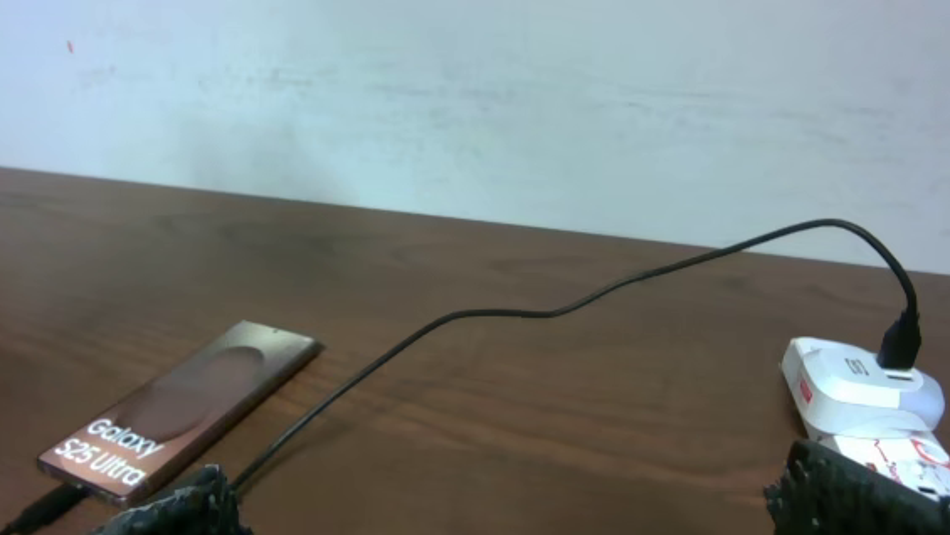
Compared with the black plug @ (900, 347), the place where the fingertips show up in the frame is lower.
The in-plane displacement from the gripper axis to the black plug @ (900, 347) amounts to 231 millimeters to the right and 80 millimeters down.
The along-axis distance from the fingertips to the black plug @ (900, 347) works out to 197 millimeters.
